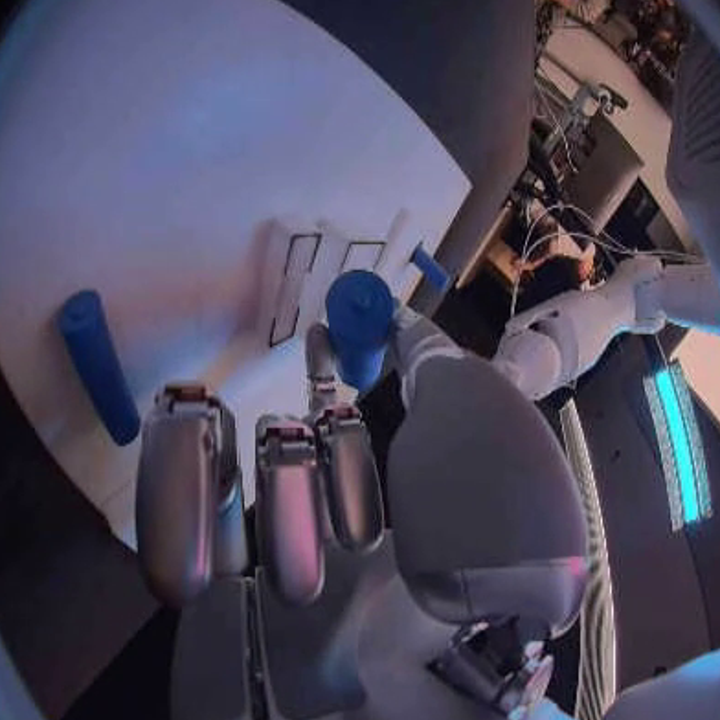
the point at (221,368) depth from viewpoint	5 inches
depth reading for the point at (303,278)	5 inches
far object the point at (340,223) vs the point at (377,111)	the point at (340,223)
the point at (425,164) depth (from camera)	6 inches
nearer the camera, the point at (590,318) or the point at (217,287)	the point at (217,287)
